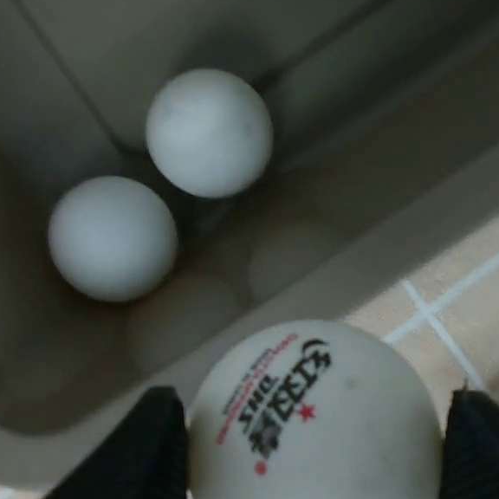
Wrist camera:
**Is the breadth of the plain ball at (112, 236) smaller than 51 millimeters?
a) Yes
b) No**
a

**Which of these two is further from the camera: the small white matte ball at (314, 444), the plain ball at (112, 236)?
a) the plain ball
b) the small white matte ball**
a

